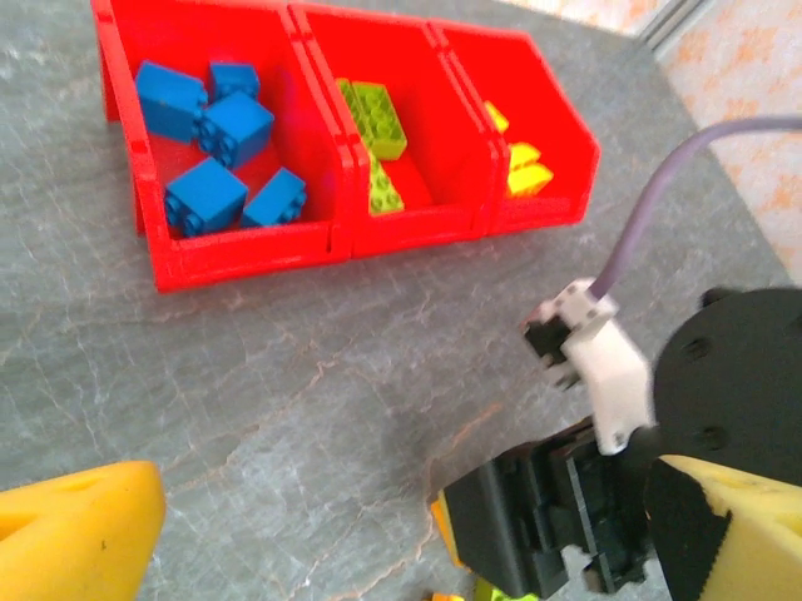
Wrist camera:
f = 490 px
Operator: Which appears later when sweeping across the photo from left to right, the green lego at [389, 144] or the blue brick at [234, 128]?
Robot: The green lego
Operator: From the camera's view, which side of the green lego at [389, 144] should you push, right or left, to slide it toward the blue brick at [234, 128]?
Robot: Right
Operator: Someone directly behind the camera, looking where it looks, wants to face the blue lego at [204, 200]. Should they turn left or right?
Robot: Left
